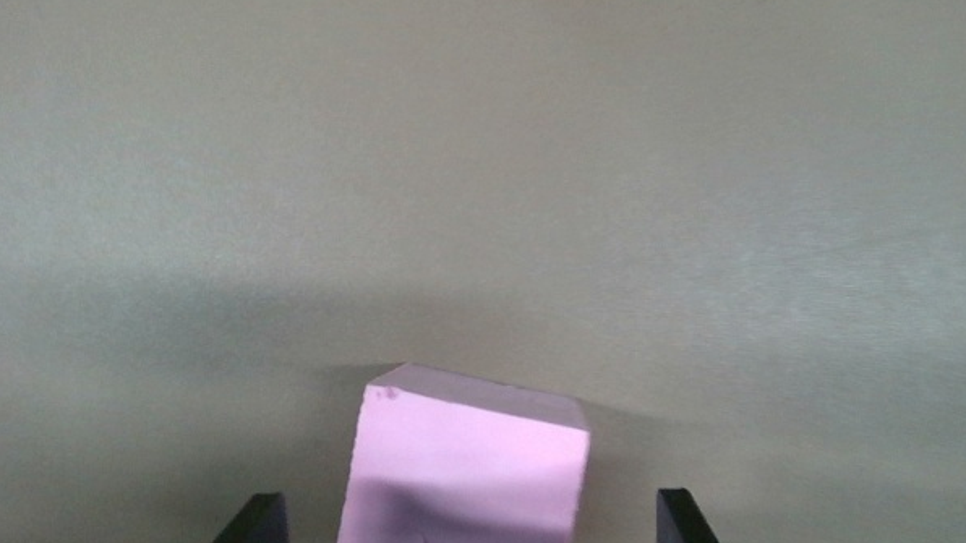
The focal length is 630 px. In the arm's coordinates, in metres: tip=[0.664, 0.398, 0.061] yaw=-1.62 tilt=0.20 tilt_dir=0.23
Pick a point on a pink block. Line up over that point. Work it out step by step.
Pink block: at (467, 470)
Where the gripper would land: (477, 490)
Error right in the picture ≈ -0.002 m
Error up in the picture ≈ 0.006 m
Picture right, in the arm's axes = (cos(yaw), sin(yaw)) = (cos(-1.62), sin(-1.62)) = (-0.049, -0.999)
Picture up, in the arm's axes = (-sin(yaw), cos(yaw)) = (0.999, -0.049)
Move = error right · picture right + error up · picture up = -0.002 · (-0.049, -0.999) + 0.006 · (0.999, -0.049) = (0.006, 0.002) m
Goal = tip + move = (0.664, 0.398) + (0.006, 0.002) = (0.670, 0.400) m
Length of the move = √(0.006² + 0.002²) = 0.006 m
Already lined up (within 0.02 m)? 0.006 < 0.02, so yes
